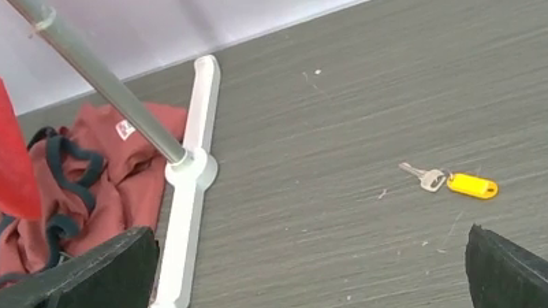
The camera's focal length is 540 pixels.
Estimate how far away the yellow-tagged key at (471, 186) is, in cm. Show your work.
Physical size: about 4.7 cm
Edge pixels: (447, 180), (496, 192)
Size in the image = sqrt((496 - 447)^2 + (192 - 180)^2) = 50 px
Distance = focal length * physical size / size in the image = 540 * 4.7 / 50 = 50.8 cm
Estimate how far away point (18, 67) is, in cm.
83.0
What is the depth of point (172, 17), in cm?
76.6
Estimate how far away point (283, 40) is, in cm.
74.0
